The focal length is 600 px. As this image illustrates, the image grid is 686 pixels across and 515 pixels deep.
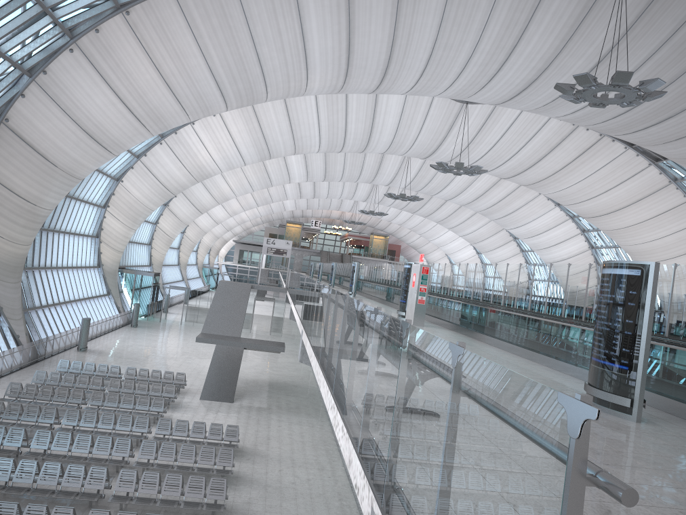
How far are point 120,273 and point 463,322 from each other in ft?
132

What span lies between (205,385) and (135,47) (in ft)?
48.4

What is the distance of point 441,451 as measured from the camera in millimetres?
2431

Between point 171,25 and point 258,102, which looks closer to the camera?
point 171,25

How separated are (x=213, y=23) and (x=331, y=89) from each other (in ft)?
29.0

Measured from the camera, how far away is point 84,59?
24.4 m

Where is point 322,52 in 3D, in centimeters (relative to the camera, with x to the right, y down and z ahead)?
(-95, -942, 2769)

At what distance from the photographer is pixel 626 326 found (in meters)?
7.22

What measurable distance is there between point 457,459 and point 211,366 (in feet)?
90.7

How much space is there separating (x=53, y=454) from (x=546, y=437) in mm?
17390

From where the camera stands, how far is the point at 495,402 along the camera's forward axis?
76.8 inches

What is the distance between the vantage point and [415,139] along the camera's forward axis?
47.2m

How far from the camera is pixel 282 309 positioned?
52232 millimetres

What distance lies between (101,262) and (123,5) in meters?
26.7

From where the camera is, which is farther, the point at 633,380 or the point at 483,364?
the point at 633,380

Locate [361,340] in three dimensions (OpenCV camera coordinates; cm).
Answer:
(15, 67, 483)

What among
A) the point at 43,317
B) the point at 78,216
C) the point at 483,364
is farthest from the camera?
the point at 78,216

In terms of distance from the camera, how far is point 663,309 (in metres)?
10.8

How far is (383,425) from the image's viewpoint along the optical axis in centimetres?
360

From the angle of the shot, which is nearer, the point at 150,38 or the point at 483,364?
the point at 483,364

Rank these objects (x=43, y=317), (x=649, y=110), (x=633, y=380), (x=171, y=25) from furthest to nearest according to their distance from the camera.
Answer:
(x=43, y=317)
(x=649, y=110)
(x=171, y=25)
(x=633, y=380)

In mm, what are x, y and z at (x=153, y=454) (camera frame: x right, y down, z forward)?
(-5260, 5458, 16687)

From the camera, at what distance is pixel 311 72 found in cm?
2932
